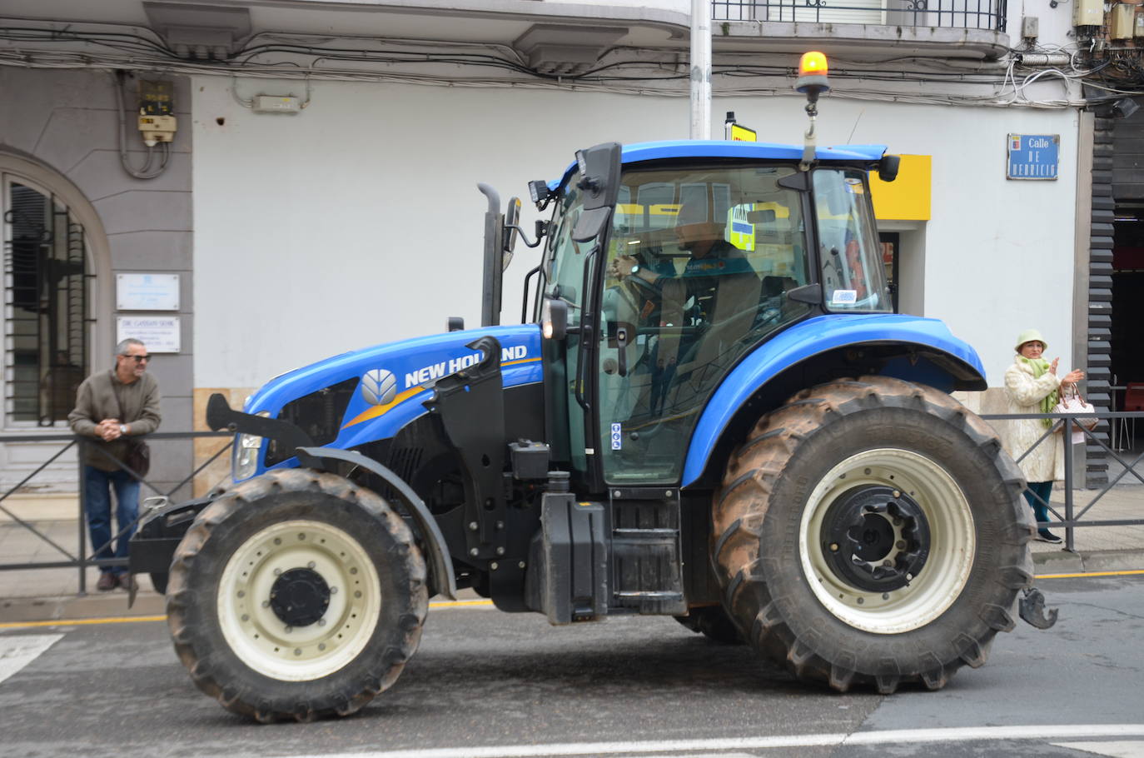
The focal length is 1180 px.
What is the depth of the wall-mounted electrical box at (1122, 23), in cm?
1274.2
